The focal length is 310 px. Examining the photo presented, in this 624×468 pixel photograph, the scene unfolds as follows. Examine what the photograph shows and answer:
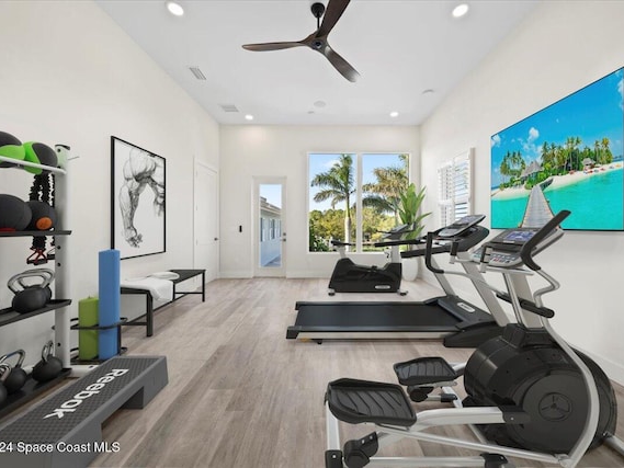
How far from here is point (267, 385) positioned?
6.95ft

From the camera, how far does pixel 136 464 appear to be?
144cm

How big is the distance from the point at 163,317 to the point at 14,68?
2645 millimetres

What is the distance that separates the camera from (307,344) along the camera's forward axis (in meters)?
2.84

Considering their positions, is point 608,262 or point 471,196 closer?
point 608,262

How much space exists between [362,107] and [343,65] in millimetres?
2373

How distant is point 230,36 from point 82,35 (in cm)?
139

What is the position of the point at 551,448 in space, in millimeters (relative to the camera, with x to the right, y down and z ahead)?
(1040, 935, 1307)

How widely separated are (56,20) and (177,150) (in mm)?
2185

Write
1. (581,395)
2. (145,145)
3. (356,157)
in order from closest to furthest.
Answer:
(581,395)
(145,145)
(356,157)

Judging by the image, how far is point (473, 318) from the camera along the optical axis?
2867 mm

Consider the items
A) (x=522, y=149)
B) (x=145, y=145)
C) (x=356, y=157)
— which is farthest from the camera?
(x=356, y=157)

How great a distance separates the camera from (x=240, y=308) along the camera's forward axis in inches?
162

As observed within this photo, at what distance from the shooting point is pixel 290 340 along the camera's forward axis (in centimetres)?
295

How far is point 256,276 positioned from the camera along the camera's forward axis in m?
6.58

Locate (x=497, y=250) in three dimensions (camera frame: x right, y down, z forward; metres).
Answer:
(0.91, 0.08, 1.48)

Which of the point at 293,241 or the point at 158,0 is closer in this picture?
the point at 158,0

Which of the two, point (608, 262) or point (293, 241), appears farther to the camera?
point (293, 241)

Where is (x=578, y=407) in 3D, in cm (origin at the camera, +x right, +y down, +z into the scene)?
(117, 76, 132)

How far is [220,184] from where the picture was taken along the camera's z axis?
649cm

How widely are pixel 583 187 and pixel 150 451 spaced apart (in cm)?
322

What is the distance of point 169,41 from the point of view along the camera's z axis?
3.61m

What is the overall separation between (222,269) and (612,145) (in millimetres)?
6093
